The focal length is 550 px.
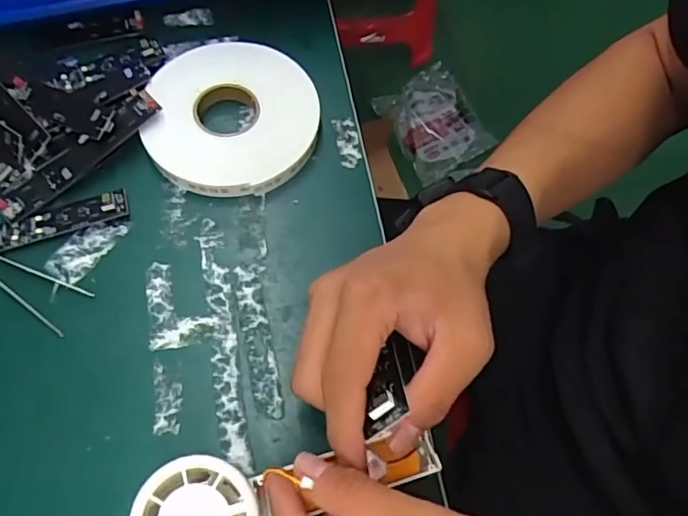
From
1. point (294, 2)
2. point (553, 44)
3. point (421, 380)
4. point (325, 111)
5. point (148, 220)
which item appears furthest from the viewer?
point (553, 44)

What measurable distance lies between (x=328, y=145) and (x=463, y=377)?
0.202 m

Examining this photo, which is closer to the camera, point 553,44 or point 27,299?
point 27,299

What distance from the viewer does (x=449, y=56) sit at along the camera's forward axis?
5.422 feet

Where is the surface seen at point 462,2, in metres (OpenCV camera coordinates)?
(0.328, -0.713, 1.564)

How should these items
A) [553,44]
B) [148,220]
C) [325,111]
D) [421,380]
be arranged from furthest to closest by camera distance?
[553,44] > [325,111] > [148,220] > [421,380]

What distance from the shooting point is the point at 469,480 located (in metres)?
0.475

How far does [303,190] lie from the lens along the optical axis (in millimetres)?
385

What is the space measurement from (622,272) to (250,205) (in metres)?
0.292

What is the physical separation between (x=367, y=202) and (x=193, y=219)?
120 mm

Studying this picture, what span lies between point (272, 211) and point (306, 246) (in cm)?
3.4

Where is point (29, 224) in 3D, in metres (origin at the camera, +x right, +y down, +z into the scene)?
(-0.210, -0.022, 0.351)

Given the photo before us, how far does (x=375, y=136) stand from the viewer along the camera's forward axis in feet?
3.336

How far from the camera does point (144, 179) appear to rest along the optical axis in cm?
37.8

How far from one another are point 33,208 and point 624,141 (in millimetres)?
403

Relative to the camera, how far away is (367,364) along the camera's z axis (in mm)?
261

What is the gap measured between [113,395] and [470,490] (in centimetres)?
30.9

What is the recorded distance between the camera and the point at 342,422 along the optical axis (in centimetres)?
25.7

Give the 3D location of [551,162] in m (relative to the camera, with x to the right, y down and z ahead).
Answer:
(0.134, -0.062, 0.369)

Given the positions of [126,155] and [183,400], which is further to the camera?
[126,155]

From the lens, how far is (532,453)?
18.73 inches

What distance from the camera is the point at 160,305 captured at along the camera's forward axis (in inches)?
13.42

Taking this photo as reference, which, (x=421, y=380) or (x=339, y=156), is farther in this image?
(x=339, y=156)
